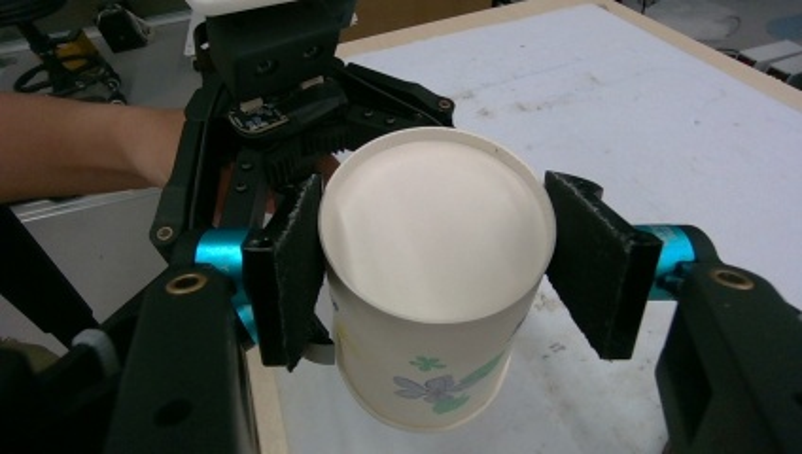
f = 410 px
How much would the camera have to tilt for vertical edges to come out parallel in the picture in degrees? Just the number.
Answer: 48
